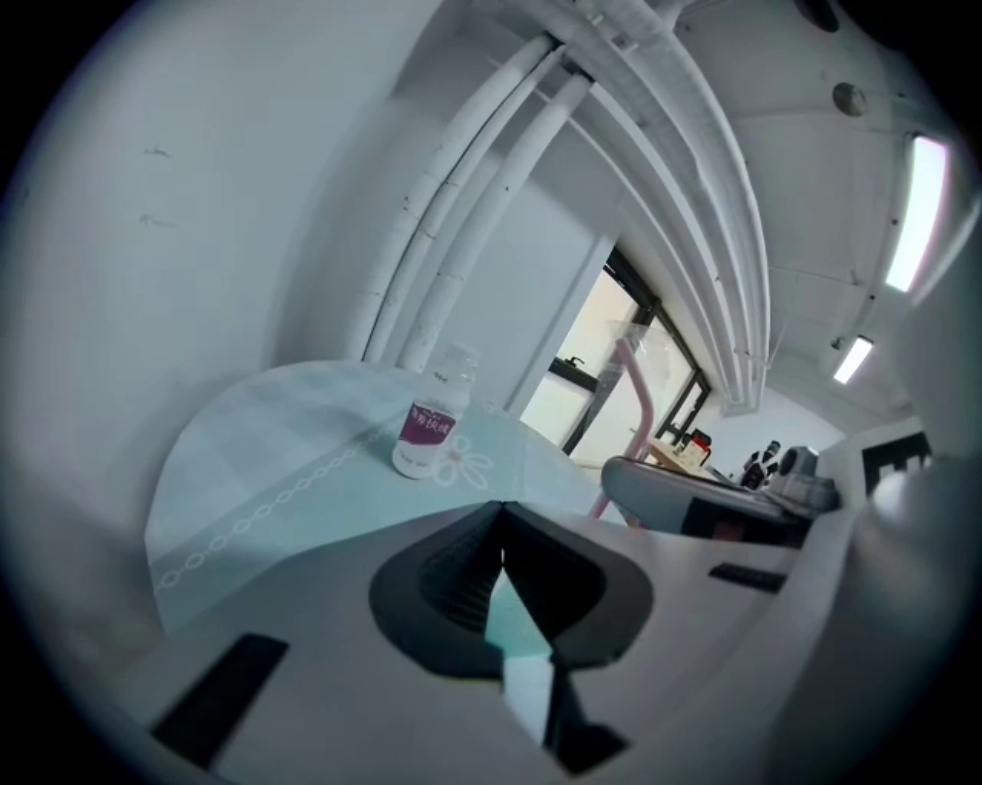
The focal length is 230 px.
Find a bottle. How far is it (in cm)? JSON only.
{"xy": [438, 410], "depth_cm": 26.9}
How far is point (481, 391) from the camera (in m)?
1.063
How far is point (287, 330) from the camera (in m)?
0.605
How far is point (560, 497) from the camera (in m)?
0.435
